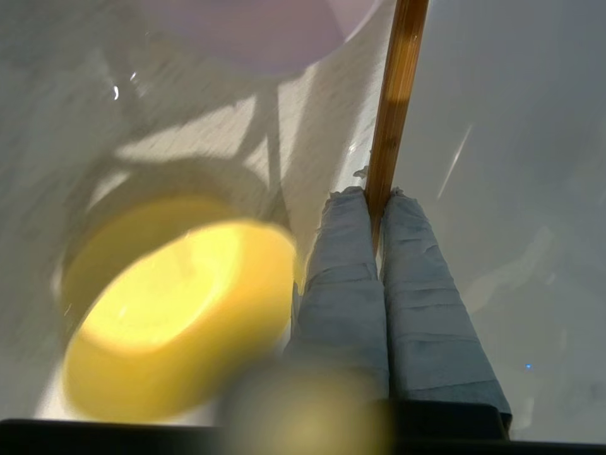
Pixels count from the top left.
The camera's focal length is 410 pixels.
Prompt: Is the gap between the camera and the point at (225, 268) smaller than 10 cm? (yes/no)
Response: no

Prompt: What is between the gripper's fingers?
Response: A thin brown wooden strip or stick is between the fingers.

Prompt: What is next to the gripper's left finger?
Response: A yellow bowl

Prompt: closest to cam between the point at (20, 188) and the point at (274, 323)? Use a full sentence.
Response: For the point at (20, 188) versus the point at (274, 323), closer to the camera is the point at (20, 188).

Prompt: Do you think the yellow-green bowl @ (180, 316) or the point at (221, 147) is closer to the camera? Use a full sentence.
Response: Looking at the yellow-green bowl @ (180, 316) and the point at (221, 147), what sits nearer the lens is the point at (221, 147).

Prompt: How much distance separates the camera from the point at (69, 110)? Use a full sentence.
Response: From the look of it, the point at (69, 110) is 16.2 cm from the camera.

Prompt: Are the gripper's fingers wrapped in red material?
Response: No, the fingers are wrapped in grey material.

